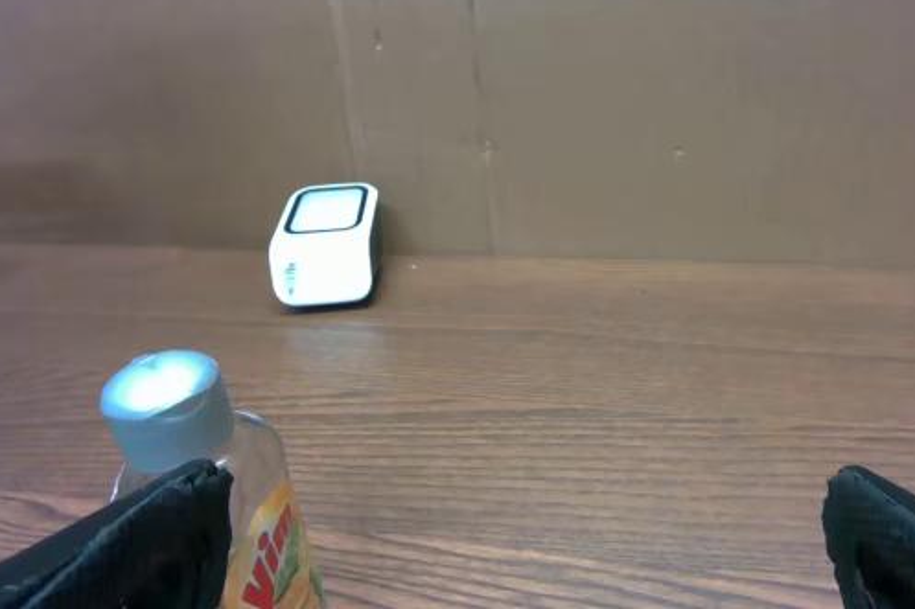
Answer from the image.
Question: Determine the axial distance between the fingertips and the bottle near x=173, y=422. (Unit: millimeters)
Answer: 64 mm along the approach axis.

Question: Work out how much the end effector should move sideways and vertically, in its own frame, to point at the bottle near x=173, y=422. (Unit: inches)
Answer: Move the gripper 4.1 in to the left and 1.5 in down.

